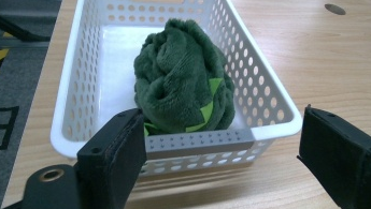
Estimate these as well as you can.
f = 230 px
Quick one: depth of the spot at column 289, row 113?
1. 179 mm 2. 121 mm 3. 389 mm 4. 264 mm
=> 1.
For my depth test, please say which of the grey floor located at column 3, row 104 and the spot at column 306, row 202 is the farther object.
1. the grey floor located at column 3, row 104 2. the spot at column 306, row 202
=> 1.
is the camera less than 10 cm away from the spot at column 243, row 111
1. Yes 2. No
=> 2.
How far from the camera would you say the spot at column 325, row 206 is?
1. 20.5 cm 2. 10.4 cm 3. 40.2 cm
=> 1.
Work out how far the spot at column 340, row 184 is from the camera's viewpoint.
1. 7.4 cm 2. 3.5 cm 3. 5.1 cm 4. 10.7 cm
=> 1.
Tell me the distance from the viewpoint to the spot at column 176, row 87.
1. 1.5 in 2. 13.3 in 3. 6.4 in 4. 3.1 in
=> 3.
